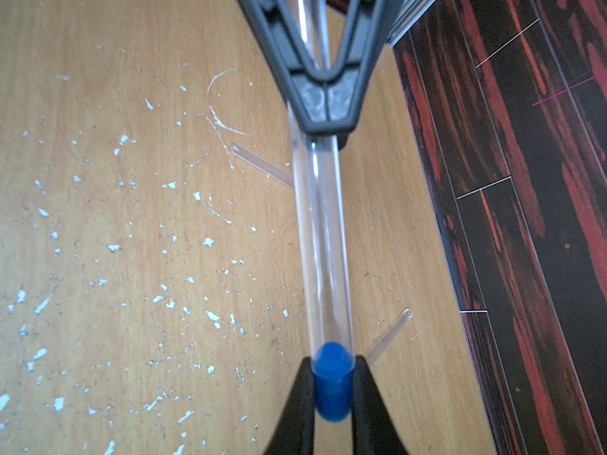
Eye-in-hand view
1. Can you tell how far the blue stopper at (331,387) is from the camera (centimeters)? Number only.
9
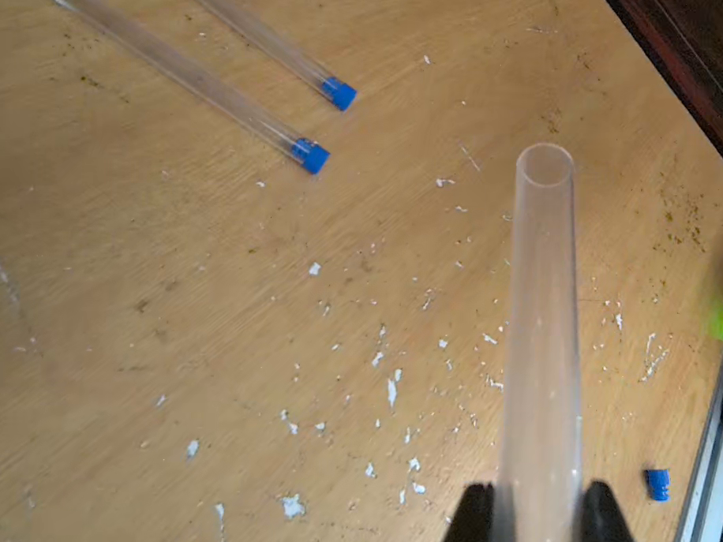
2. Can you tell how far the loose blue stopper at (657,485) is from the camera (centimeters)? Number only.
38
